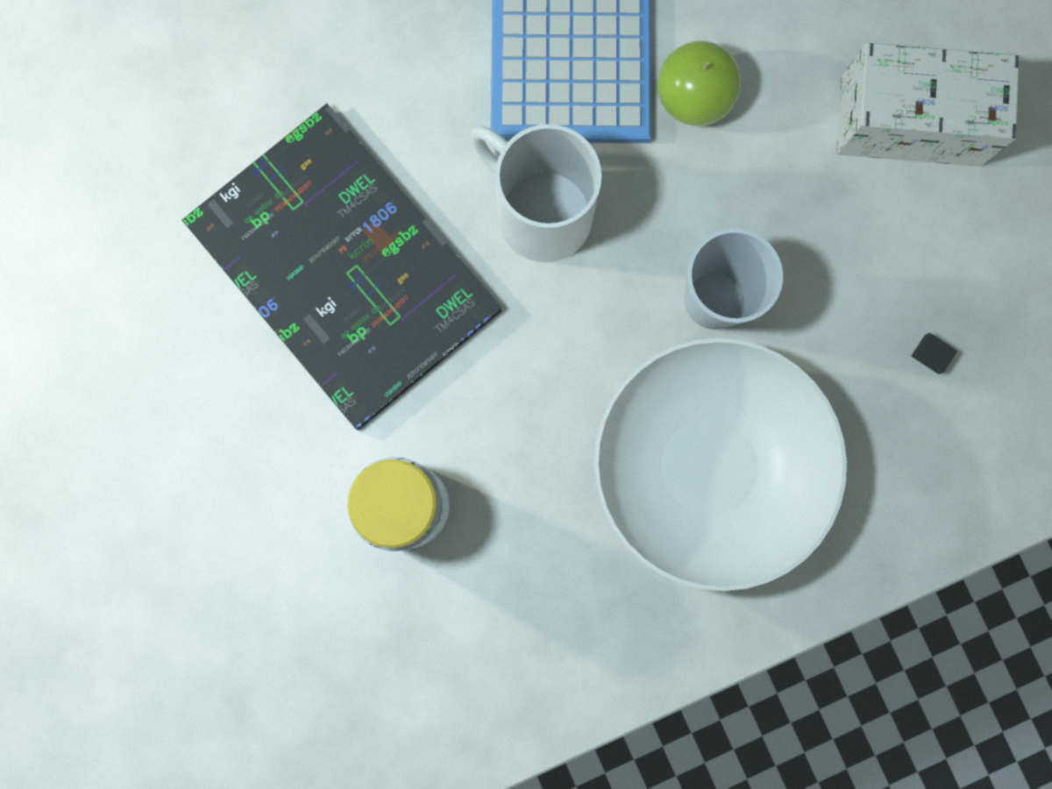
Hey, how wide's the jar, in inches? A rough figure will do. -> 3
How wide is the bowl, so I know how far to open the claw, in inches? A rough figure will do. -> 7
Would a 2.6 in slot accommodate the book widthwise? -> no
